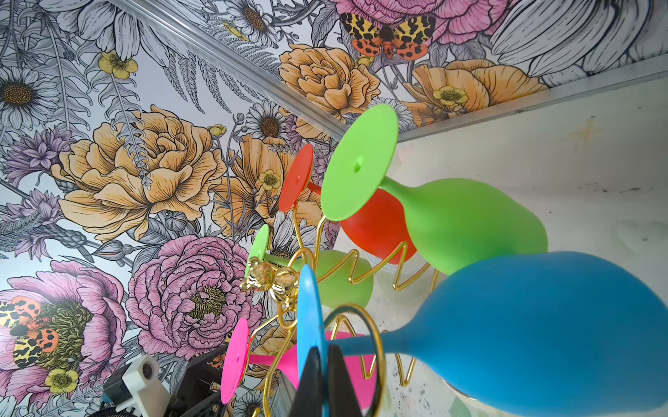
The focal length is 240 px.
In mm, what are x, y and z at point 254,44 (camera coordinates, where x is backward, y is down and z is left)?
(-572, -357, 186)

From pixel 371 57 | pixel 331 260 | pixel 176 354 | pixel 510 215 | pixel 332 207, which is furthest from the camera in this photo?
pixel 176 354

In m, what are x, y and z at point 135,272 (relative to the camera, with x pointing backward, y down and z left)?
(-0.574, 0.151, 0.501)

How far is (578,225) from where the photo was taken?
0.972ft

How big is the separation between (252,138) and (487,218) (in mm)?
644

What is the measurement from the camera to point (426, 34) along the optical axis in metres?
0.40

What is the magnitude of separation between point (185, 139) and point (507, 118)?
0.70 meters

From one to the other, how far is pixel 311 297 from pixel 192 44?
0.73 meters

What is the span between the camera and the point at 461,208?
0.17 m

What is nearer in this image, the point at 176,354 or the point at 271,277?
the point at 271,277

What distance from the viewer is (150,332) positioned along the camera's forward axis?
59.5 centimetres

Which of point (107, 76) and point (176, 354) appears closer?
point (107, 76)

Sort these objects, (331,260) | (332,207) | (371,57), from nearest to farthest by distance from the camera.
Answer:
(332,207)
(331,260)
(371,57)

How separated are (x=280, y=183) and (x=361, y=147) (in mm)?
600

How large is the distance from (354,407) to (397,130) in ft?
0.39

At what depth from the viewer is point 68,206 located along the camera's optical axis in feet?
1.68

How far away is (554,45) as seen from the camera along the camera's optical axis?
34.5cm

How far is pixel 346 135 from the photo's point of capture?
18.6cm

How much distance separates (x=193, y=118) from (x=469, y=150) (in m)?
0.64

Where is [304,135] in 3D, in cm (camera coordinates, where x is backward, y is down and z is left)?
(-75.8, -20.9, 9.4)

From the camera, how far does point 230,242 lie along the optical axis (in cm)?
67.3

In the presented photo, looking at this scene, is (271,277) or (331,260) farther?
(331,260)

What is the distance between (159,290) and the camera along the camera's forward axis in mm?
600
